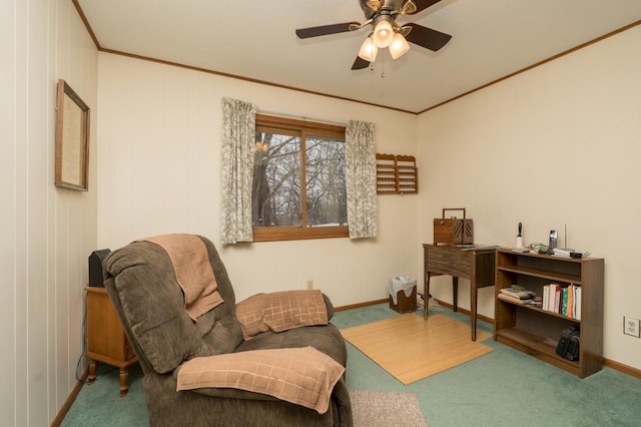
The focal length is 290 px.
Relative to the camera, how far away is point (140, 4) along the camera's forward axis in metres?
1.88

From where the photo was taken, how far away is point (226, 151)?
8.96 feet

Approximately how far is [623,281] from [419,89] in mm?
2413

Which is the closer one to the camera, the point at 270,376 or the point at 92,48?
the point at 270,376

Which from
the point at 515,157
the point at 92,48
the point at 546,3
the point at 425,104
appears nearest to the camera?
the point at 546,3

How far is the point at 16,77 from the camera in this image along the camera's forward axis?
1.23 meters

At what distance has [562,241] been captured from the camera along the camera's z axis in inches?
97.2

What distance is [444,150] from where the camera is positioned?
11.6 ft

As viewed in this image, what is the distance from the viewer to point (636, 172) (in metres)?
2.06

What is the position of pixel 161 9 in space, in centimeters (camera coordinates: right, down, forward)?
(-105, -135, 192)

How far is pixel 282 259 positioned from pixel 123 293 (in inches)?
78.3

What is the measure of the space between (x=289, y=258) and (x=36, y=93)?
89.2 inches

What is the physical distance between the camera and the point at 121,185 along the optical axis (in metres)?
2.42

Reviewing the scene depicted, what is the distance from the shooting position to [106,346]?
186 cm

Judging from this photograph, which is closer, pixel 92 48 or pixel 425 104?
pixel 92 48

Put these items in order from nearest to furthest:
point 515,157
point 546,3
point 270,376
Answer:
point 270,376
point 546,3
point 515,157

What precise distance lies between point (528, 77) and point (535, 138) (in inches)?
22.7

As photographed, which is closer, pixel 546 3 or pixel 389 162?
pixel 546 3

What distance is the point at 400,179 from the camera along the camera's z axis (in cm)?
376

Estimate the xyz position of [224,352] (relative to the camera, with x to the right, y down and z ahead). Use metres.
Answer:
(-0.51, 0.73, 1.54)

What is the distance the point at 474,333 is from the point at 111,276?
276 cm

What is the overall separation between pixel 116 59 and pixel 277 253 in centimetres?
220

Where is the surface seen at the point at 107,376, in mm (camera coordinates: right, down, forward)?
(-1473, 1126, 2008)
